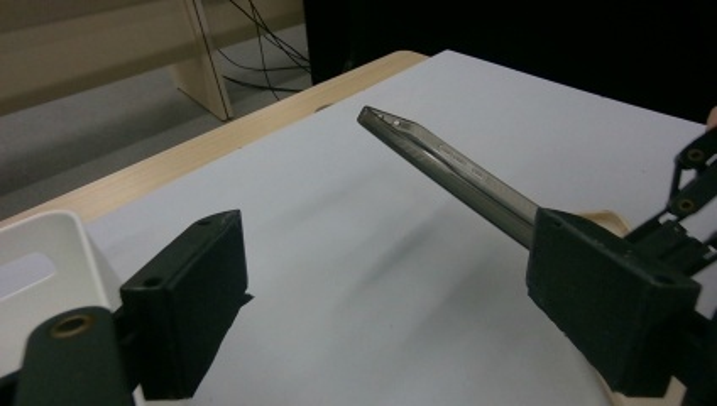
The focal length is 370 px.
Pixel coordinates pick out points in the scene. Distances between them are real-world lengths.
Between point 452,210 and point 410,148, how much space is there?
0.507 ft

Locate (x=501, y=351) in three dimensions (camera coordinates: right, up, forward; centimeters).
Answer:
(9.6, -9.9, 24.4)

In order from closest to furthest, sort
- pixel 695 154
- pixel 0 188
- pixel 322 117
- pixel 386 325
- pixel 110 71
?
pixel 695 154 < pixel 386 325 < pixel 322 117 < pixel 110 71 < pixel 0 188

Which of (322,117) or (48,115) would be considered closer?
(322,117)

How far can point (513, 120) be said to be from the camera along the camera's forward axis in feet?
1.48

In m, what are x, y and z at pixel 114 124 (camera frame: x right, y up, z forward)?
(-1.228, 0.398, 1.833)

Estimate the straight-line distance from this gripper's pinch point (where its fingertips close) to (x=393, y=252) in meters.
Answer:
0.20

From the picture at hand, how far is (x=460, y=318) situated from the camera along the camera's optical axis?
0.26m

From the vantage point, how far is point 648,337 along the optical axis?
6.4 centimetres

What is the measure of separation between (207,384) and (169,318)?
0.665ft

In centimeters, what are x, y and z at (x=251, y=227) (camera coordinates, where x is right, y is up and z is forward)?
(-9.7, -2.2, 33.4)

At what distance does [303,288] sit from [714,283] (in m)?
0.31

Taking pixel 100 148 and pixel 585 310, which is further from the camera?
pixel 100 148

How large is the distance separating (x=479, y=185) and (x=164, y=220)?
28.8cm

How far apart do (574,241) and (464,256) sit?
230mm

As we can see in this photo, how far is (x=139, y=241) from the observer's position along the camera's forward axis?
0.32m

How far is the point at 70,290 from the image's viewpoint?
239 millimetres

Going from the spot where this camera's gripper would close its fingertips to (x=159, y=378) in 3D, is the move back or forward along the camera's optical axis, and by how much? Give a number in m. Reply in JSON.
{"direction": "back", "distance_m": 0.046}

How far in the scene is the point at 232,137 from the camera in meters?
0.48

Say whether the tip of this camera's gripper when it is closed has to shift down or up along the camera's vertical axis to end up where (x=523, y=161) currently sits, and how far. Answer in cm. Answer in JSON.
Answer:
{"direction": "up", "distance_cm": 5.2}

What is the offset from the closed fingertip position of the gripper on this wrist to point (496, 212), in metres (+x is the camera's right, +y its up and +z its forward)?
(0.060, 0.003, 0.072)

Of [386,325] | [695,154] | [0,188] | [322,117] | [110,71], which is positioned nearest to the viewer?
[695,154]

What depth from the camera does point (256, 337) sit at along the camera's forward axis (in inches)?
10.06

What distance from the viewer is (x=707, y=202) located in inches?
6.28

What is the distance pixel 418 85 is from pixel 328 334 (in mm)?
388

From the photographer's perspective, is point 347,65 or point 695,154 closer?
point 695,154

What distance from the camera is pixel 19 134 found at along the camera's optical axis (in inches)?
70.85
